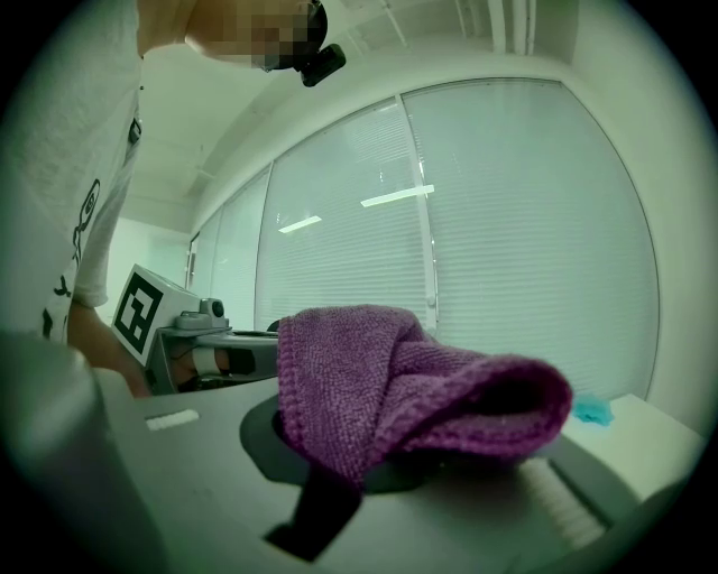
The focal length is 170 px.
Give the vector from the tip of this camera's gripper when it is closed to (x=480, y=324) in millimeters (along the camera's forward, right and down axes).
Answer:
(382, 428, 93)

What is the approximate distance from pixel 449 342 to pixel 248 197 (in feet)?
6.41

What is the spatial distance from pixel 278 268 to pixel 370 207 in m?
0.67

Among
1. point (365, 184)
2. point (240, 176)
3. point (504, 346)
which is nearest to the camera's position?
point (504, 346)

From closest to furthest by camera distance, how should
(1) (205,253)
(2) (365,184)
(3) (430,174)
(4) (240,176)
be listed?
(3) (430,174) < (2) (365,184) < (4) (240,176) < (1) (205,253)

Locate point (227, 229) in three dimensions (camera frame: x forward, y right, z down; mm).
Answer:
(1593, -1446, -584)

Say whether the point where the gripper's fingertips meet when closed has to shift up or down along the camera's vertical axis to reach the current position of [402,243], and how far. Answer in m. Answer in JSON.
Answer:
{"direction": "up", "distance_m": 0.204}

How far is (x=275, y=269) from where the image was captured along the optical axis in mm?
1032

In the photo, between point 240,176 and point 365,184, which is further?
point 240,176

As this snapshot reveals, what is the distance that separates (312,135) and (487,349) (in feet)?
5.47

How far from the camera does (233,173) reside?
175.3 centimetres

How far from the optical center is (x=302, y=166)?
1045 mm

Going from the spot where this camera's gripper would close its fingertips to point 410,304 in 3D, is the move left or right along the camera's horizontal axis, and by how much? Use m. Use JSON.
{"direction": "right", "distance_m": 0.211}

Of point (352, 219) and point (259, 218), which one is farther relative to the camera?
point (259, 218)

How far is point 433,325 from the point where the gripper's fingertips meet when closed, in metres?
0.52

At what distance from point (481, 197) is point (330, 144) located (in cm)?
98.0

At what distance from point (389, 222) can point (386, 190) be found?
0.555ft

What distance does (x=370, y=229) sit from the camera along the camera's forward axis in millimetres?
735

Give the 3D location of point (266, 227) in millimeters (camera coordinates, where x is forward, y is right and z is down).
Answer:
(1149, -667, -405)

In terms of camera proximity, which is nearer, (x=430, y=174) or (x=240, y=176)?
(x=430, y=174)

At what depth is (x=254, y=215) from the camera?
4.205 feet

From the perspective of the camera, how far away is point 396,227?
0.68 metres

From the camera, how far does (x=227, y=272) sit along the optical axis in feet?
4.72

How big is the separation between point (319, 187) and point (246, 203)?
1021mm

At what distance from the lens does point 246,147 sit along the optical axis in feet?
5.64

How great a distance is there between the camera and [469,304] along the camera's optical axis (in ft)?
1.69

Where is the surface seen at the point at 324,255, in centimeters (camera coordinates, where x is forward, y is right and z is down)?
(84.5, -15.9, -13.3)
